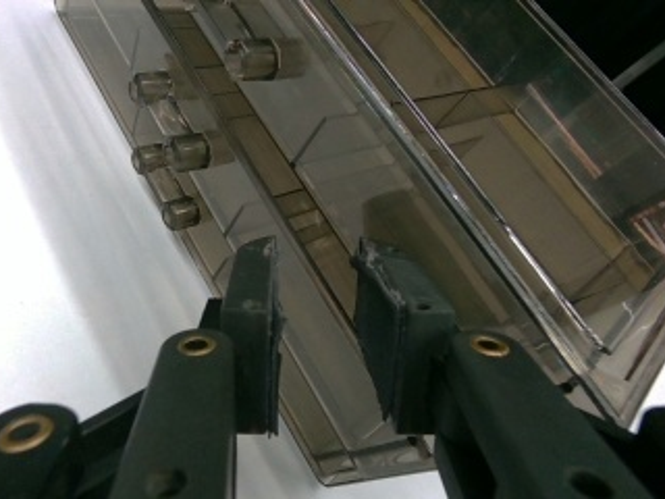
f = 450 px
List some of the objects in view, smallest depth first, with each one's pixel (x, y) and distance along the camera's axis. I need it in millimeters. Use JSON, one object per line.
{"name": "gold metal ring", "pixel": [489, 346], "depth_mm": 78}
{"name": "gold metal ring", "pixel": [194, 346], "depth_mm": 81}

